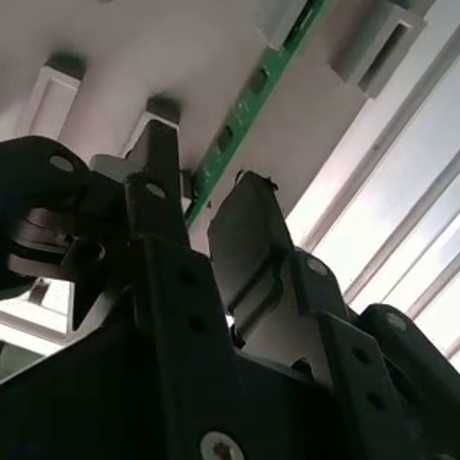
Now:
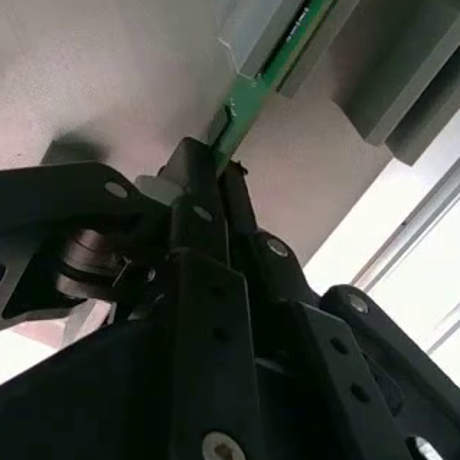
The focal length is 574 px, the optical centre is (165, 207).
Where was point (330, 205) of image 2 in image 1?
[328, 133]
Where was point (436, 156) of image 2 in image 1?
[395, 98]
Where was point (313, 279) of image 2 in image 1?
[319, 187]
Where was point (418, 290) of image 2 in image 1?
[391, 194]
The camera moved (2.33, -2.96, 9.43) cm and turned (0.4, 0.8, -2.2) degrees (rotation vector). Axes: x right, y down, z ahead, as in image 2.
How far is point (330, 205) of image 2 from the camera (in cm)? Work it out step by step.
Same point in image 1: (328, 133)
Lens distortion: small
Without the rotation = (328, 133) rotated by (-0.4, -0.8, 2.2) degrees = (322, 143)
Parallax in y = 143 - 205 = -62 px
Pixels from centre = 143 - 207 = -64 px
Depth = (focal length · move down - pixels from centre · move ahead) / parallax = (574 · (-2.96) - (-64) · 9.43) / (-62) = (-1699.04 - (-603.52)) / (-62) = -1095.52 / (-62) = 17.7 cm
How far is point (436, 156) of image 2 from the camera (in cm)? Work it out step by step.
Same point in image 1: (395, 98)
Lens distortion: small
Without the rotation = (395, 98) rotated by (-0.4, -0.8, 2.2) degrees = (389, 111)
Parallax in x = 389 - 436 = -47 px
Pixels from centre = 389 - 165 = 224 px
Depth = (focal length · move right - pixels from centre · move ahead) / parallax = (574 · 2.33 - 224 · 9.43) / (-47) = (1337.42 - 2112.32) / (-47) = -774.9 / (-47) = 16.5 cm
